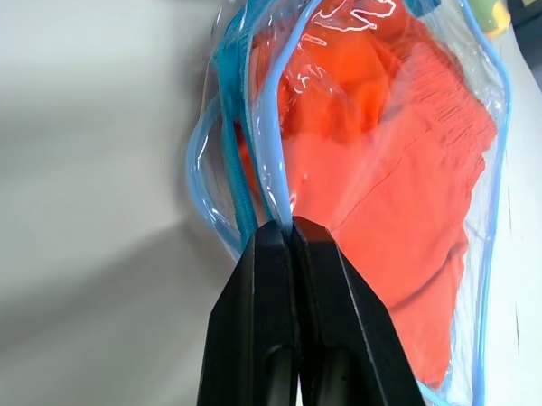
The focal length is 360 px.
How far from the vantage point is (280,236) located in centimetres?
8.1

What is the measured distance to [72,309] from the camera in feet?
0.325

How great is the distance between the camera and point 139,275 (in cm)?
11.2

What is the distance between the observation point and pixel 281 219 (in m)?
0.088

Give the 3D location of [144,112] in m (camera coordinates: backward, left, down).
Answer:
(-0.130, 0.046, -0.033)

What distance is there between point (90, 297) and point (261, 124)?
0.070m

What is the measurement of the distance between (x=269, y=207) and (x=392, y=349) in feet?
0.145

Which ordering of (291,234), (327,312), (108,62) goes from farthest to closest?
(108,62) → (291,234) → (327,312)

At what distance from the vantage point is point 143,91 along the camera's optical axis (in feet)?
0.434

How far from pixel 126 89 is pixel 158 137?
2.1cm

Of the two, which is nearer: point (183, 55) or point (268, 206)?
point (268, 206)

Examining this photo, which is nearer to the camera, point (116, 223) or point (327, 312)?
point (327, 312)

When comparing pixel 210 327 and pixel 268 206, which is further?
pixel 268 206

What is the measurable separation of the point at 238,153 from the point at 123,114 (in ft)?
0.164

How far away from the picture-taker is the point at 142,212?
0.389ft

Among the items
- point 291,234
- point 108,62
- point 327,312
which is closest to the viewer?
point 327,312

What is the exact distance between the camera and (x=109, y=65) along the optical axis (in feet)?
0.418

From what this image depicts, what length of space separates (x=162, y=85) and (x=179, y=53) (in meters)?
0.019

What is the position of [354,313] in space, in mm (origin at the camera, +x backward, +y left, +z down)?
(-62, -15, 19)

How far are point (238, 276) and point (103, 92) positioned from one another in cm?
9.1

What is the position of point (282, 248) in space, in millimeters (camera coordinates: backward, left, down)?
(-76, -2, 10)

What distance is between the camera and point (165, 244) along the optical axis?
0.394 feet

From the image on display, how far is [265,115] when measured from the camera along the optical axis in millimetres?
95
